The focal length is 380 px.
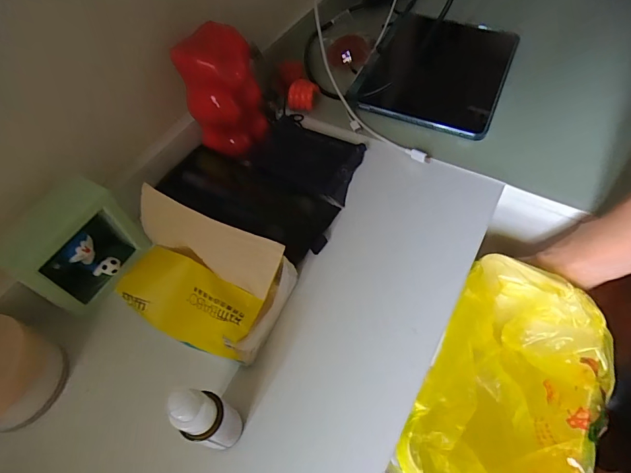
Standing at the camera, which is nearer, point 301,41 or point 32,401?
point 32,401

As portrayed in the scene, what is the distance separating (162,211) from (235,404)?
0.569 feet

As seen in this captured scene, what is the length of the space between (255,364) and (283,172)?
21.5cm

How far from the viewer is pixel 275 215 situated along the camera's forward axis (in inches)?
16.36

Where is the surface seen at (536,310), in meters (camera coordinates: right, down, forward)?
(0.246, 0.082, 0.427)

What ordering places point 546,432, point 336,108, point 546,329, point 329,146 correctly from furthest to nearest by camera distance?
point 336,108 → point 329,146 → point 546,329 → point 546,432

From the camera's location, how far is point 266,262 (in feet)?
1.015

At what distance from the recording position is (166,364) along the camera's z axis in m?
0.417

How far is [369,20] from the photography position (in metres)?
0.654

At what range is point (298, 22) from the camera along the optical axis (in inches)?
21.37

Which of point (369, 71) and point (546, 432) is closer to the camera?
point (546, 432)

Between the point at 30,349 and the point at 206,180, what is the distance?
0.772 ft

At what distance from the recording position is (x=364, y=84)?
55.7 centimetres

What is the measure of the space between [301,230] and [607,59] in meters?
0.866

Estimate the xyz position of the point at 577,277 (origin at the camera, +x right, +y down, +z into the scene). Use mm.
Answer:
(280, 44, 409)

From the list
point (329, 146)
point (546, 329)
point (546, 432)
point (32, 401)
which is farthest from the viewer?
point (329, 146)

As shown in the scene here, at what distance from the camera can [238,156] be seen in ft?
1.535

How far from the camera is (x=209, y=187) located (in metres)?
0.444

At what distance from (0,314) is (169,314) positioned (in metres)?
0.136

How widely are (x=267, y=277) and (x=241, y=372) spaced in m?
0.092

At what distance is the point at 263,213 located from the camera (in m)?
0.417

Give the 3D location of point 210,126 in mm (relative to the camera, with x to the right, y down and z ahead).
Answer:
(-122, -128, 445)

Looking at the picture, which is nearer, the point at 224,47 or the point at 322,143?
the point at 224,47
